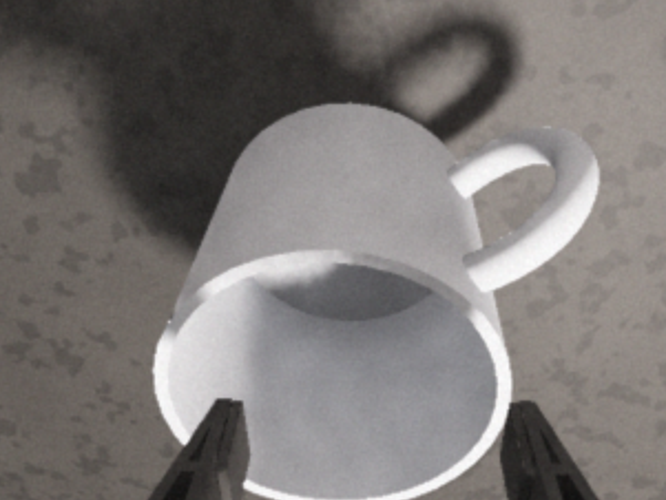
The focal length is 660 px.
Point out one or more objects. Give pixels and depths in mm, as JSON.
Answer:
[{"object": "mug", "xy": [348, 337], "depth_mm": 241}]

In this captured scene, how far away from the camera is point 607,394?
0.875ft

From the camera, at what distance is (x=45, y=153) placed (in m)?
0.225

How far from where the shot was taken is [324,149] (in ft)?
0.591

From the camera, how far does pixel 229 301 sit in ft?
0.711

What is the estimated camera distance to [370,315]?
0.247 m

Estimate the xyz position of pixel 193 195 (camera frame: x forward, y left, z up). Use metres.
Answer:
(0.229, 0.047, 0.018)

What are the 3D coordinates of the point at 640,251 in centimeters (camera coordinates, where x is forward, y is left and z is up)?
(22.9, -10.9, 0.0)

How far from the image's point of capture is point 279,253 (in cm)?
13.9

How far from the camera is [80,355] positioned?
272mm

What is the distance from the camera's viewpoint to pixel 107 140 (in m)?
0.220
